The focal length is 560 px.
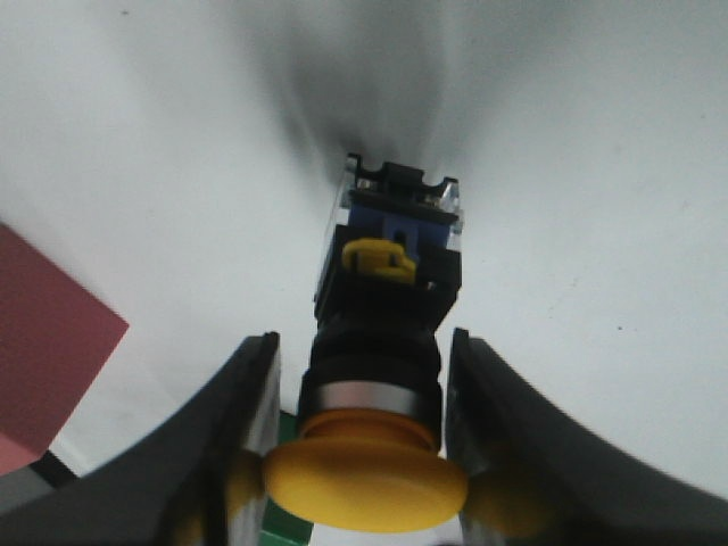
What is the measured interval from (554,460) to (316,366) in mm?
48

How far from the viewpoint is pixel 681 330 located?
17.8 cm

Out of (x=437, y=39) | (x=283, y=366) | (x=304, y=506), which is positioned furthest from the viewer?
(x=283, y=366)

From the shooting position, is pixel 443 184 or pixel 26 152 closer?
pixel 443 184

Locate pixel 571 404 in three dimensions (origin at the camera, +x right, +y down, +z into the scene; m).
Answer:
(0.078, 0.059, 0.213)

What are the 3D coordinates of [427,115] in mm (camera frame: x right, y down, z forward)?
(16, -35, 147)

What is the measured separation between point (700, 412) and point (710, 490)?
5.2 centimetres

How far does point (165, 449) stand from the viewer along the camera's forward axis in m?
0.074

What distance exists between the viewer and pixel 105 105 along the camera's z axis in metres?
0.169

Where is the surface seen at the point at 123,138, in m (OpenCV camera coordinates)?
(-0.075, -0.034, 0.175)

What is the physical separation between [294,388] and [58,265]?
10.6 cm

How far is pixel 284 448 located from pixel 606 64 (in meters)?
0.110

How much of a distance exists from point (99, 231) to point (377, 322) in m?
0.137

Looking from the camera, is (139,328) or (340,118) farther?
(139,328)

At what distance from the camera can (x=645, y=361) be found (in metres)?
0.190

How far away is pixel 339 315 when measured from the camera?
0.116 metres

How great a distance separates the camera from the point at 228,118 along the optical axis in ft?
0.533

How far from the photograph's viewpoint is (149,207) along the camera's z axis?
7.57 inches

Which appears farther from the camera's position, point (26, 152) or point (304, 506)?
point (26, 152)

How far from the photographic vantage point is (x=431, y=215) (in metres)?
0.127

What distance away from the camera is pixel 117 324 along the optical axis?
22.2 cm

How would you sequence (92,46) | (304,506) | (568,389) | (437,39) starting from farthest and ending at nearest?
1. (568,389)
2. (92,46)
3. (437,39)
4. (304,506)

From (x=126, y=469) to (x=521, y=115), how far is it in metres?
0.118
